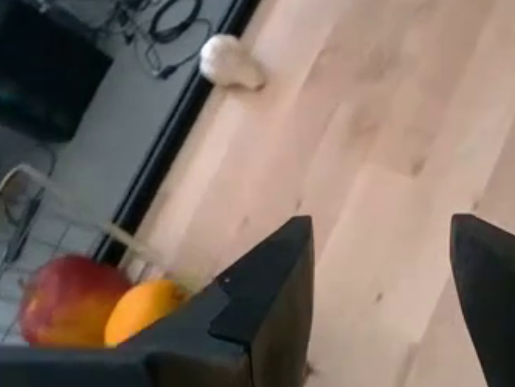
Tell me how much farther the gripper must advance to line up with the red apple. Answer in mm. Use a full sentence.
Depth-wise, along the approach, the red apple lies in front of the fingers by 227 millimetres.

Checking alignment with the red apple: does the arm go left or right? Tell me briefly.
The red apple lies to the gripper's left.

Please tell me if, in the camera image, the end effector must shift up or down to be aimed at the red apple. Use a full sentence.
From the wrist cam's viewpoint, getting the tool on the red apple means going down.

